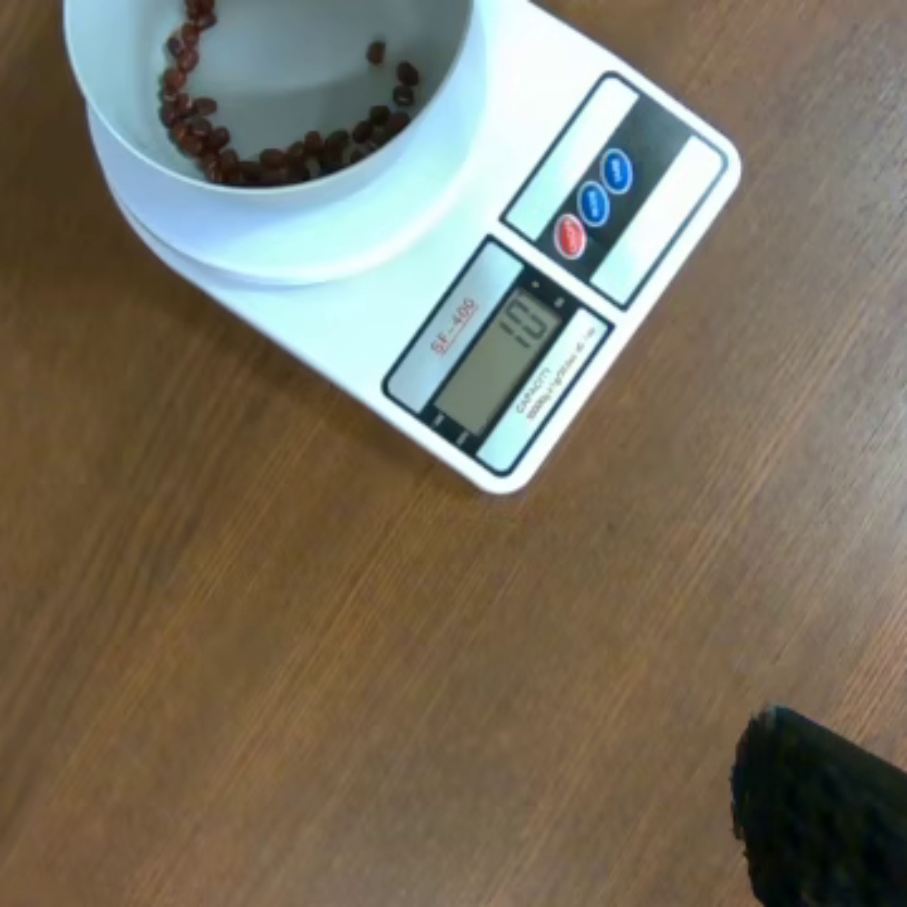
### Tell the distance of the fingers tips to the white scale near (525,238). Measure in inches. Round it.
Something like 9 inches.

